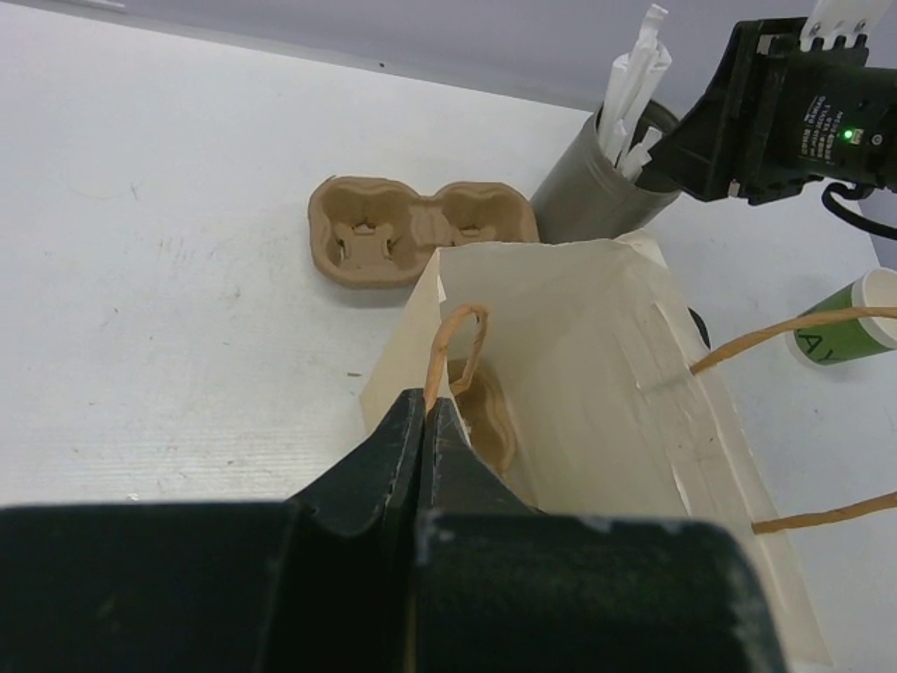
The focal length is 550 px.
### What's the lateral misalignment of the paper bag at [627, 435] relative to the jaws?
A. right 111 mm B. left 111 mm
A

